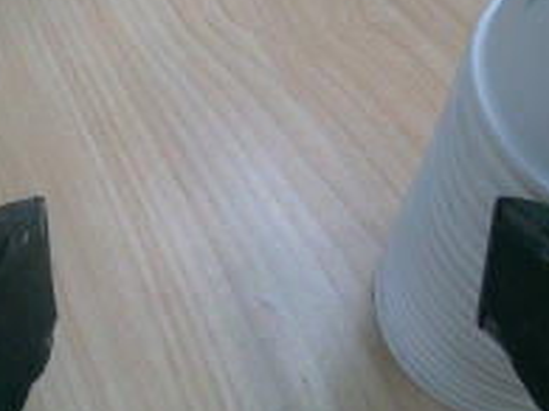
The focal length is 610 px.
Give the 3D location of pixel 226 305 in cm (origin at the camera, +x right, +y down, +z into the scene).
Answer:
(-1.5, 3.1, 18.7)

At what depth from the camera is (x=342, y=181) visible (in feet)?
0.701

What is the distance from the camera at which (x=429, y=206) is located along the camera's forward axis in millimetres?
133

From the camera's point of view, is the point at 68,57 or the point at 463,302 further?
the point at 68,57

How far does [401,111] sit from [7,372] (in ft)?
0.610

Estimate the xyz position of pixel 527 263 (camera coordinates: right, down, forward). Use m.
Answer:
(0.034, 0.008, 0.085)

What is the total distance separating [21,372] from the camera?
0.253 feet

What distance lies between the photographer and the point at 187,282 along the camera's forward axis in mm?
191

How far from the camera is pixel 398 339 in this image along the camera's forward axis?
17.4 centimetres

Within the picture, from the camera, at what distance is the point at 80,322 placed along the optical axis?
0.596ft

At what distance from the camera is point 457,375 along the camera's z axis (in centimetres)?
15.8

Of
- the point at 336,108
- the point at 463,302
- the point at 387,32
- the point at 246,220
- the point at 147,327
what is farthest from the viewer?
the point at 387,32

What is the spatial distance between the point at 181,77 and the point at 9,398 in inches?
7.06

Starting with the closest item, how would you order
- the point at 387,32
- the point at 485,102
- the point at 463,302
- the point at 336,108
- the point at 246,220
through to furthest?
the point at 485,102, the point at 463,302, the point at 246,220, the point at 336,108, the point at 387,32

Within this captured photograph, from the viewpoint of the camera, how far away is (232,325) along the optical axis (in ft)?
0.603

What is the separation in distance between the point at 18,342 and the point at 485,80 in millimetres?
79

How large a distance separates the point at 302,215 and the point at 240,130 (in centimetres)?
4.2

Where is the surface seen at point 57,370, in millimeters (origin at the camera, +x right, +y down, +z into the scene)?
(-63, 48, 174)

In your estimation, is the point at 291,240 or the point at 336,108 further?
the point at 336,108

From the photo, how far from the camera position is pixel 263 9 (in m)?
0.259

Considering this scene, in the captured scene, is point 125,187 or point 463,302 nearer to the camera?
point 463,302

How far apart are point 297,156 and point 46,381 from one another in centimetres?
11.1

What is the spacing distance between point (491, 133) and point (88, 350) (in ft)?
0.424
